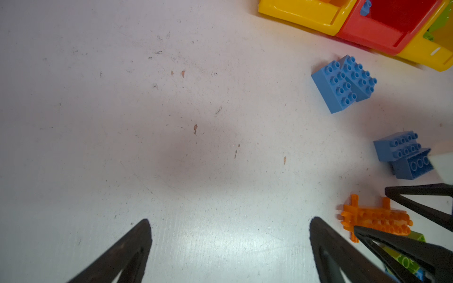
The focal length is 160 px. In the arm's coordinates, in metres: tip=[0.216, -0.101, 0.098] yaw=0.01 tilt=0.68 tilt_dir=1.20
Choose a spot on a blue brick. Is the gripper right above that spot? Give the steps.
Blue brick: pixel (397, 145)
Spot straight below the gripper: (204, 199)
Gap right in the picture ≈ 0.286 m
Gap up in the picture ≈ 0.061 m
Picture right, in the arm's axes = (cos(yaw), sin(yaw)) = (cos(0.01), sin(0.01)) = (1.000, 0.010)
Picture up, in the arm's axes = (-sin(yaw), cos(yaw)) = (-0.010, 1.000)
Move = gap right × picture right + gap up × picture up = 0.286 × (1.000, 0.010) + 0.061 × (-0.010, 1.000) = (0.285, 0.064) m
Target = tip + move = (0.216, -0.101) + (0.285, 0.064) = (0.501, -0.037) m
Length of the move = √(0.285² + 0.064²) = 0.292 m
Lined up (within 0.02 m)? 0.292 ≥ 0.02, so no
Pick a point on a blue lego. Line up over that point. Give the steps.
Blue lego: pixel (359, 78)
Spot straight below the gripper: (204, 199)
Gap right in the picture ≈ 0.227 m
Gap up in the picture ≈ 0.156 m
Picture right, in the arm's axes = (cos(yaw), sin(yaw)) = (cos(0.01), sin(0.01)) = (1.000, 0.010)
Picture up, in the arm's axes = (-sin(yaw), cos(yaw)) = (-0.010, 1.000)
Move = gap right × picture right + gap up × picture up = 0.227 × (1.000, 0.010) + 0.156 × (-0.010, 1.000) = (0.225, 0.158) m
Target = tip + move = (0.216, -0.101) + (0.225, 0.158) = (0.441, 0.057) m
Length of the move = √(0.225² + 0.158²) = 0.275 m
Lined up to begin with (within 0.02 m)? 0.275 ≥ 0.02, so no
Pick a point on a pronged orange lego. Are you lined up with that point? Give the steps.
Pronged orange lego: pixel (387, 220)
Spot straight below the gripper: (204, 199)
Gap right in the picture ≈ 0.254 m
Gap up in the picture ≈ -0.038 m
Picture right, in the arm's axes = (cos(yaw), sin(yaw)) = (cos(0.01), sin(0.01)) = (1.000, 0.010)
Picture up, in the arm's axes = (-sin(yaw), cos(yaw)) = (-0.010, 1.000)
Move = gap right × picture right + gap up × picture up = 0.254 × (1.000, 0.010) + (-0.038) × (-0.010, 1.000) = (0.254, -0.035) m
Target = tip + move = (0.216, -0.101) + (0.254, -0.035) = (0.470, -0.136) m
Length of the move = √(0.254² + (-0.035)²) = 0.256 m
Lined up (within 0.02 m)? 0.256 ≥ 0.02, so no
